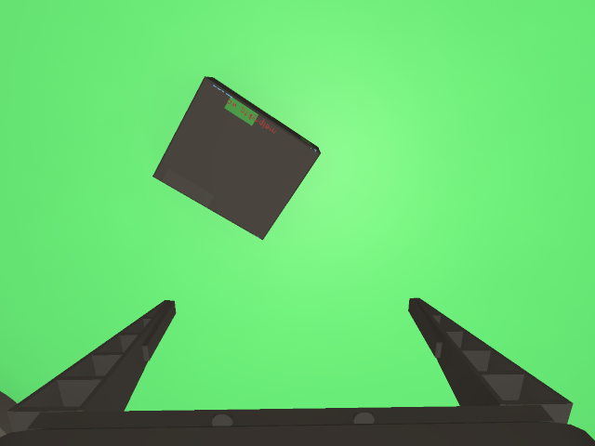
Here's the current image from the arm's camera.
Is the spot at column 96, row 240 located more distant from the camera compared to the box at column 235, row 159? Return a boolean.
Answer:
True
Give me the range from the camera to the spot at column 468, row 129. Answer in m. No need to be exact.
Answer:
Approximately 0.18 meters
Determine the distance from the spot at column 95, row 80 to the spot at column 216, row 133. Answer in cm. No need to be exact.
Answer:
Approximately 7 centimeters
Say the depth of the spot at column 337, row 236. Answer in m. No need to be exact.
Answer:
Approximately 0.20 meters
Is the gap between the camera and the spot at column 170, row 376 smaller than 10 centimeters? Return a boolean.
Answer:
False
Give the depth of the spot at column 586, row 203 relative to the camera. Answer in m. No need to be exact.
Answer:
Approximately 0.20 meters
